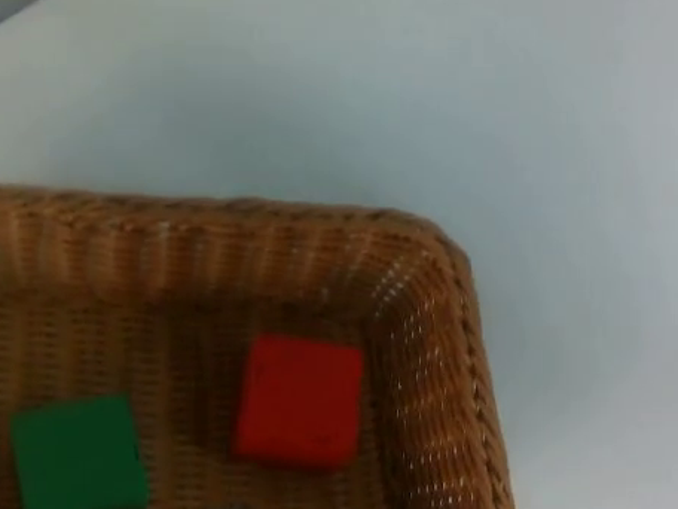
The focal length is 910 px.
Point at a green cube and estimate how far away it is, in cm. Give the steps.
Position in the image: (78, 468)
Edge pixels: (18, 480), (140, 454)
Apparent size = sqrt((140 - 18)^2 + (480 - 454)^2) = 125 px
Real size ≈ 5.0 cm
Distance from the camera = focal length * real size / apparent size = 910 * 5.0 / 125 = 36.4 cm
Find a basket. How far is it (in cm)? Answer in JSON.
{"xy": [134, 206], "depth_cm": 42.3}
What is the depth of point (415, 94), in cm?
57.0
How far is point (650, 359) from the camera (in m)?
0.516
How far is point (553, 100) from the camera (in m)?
0.588
